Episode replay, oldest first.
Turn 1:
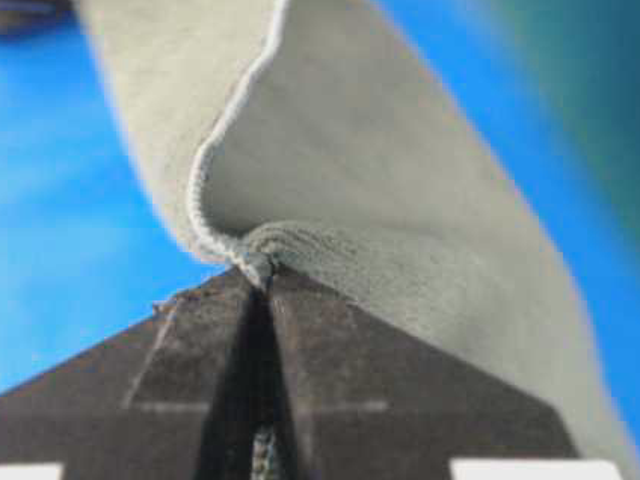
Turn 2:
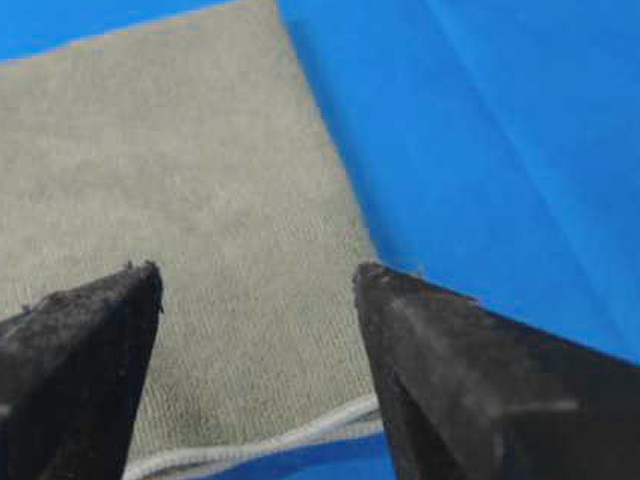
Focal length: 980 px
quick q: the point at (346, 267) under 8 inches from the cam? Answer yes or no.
No.
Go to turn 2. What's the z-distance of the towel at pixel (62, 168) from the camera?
That's 17.0 inches.
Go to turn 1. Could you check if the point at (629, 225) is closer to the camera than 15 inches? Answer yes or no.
No.
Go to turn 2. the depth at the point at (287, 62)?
Approximately 18.5 inches.
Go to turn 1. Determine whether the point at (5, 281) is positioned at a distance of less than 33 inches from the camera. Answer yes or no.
Yes.
